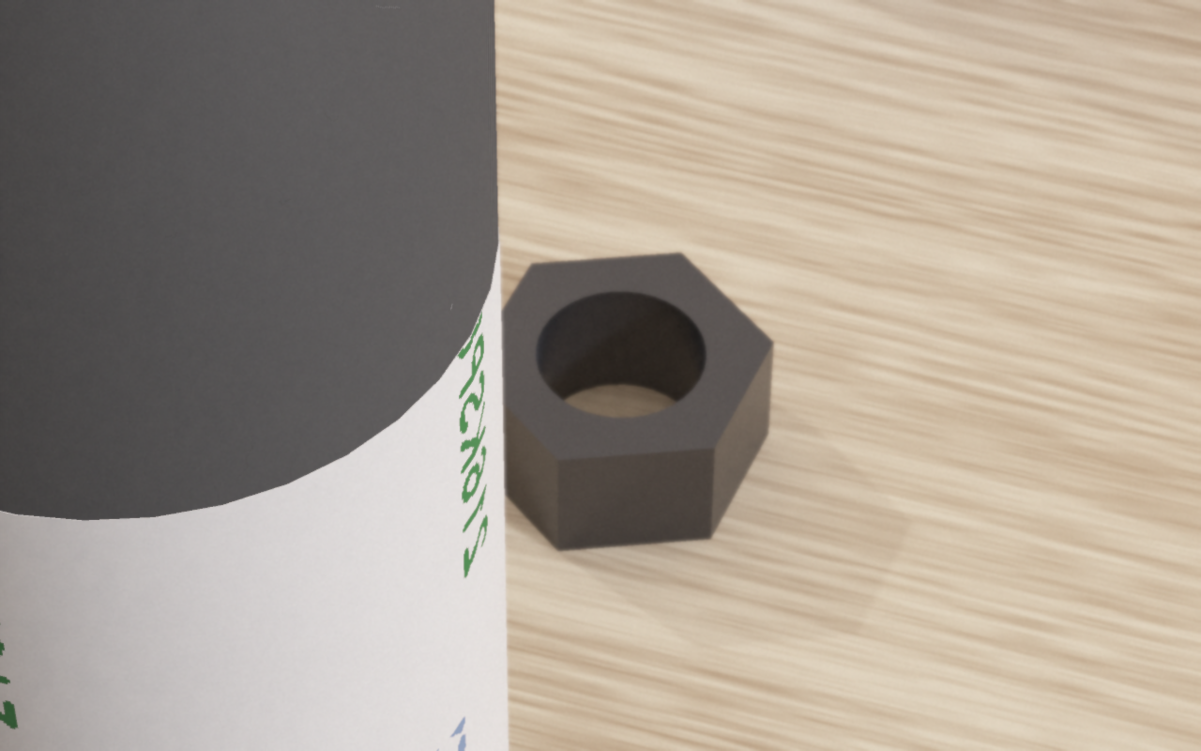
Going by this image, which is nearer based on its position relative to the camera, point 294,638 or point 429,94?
point 429,94

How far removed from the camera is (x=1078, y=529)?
56.9 centimetres

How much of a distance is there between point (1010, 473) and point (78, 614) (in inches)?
8.75

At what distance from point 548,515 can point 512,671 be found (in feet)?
0.081

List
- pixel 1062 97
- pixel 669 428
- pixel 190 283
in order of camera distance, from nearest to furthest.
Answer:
pixel 190 283 → pixel 669 428 → pixel 1062 97

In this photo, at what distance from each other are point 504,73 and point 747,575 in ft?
0.362

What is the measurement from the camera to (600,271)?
575 millimetres

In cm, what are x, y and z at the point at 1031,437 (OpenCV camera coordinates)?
(6.4, 0.9, 58.1)

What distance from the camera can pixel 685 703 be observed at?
1.795 ft

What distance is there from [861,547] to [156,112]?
0.793ft

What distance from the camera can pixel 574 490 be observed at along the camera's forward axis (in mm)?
555

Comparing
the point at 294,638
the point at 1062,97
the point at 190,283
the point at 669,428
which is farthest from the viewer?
the point at 1062,97

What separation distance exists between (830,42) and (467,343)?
10.18 inches

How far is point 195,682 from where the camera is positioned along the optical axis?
1.290ft

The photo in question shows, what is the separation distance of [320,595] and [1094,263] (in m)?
0.241

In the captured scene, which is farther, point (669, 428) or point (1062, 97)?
point (1062, 97)

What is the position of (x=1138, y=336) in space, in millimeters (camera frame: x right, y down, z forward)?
(82, -6, 595)

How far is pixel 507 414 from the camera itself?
1.830 ft

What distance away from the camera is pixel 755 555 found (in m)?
0.565

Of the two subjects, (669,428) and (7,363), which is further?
(669,428)

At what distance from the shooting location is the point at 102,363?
0.357m

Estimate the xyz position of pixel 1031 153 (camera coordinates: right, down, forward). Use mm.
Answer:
(68, -35, 621)

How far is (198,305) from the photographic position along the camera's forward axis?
0.354 m
